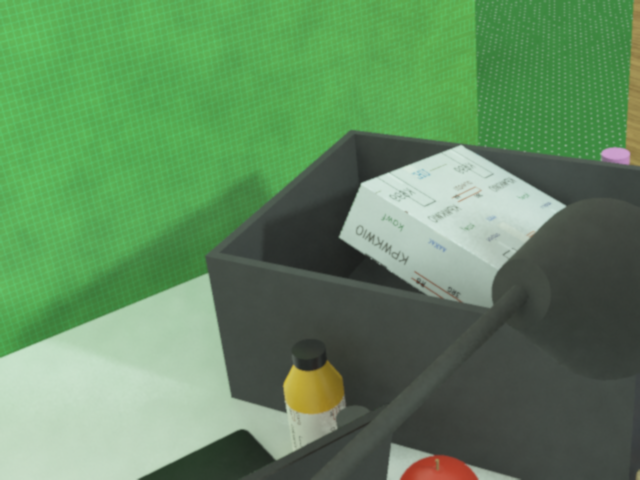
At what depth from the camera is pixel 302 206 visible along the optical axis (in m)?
1.068

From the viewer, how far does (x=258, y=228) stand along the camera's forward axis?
39.22 inches

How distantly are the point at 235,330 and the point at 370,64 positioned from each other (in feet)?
1.668

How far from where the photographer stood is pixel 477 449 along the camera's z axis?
888mm

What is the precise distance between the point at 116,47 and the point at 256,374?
0.413 metres

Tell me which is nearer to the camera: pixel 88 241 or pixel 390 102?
pixel 88 241

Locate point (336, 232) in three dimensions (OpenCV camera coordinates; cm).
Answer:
(1.9, -0.9, 114.9)

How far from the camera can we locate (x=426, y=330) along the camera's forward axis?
84.9 cm

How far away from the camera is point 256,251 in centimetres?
100.0

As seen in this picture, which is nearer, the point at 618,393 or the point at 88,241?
the point at 618,393

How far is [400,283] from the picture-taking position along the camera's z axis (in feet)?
3.842

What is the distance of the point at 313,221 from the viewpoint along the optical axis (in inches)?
43.13

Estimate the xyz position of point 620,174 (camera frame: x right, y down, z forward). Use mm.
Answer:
(305, -66, 1011)

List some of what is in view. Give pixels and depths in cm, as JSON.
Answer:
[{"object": "bottle", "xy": [312, 393], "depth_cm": 86.3}]

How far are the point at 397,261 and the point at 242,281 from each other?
0.146 m

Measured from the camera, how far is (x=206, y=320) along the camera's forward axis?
45.30 inches

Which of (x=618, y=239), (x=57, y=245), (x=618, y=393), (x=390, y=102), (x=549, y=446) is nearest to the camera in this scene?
(x=618, y=239)

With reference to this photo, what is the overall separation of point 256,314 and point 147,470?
179mm
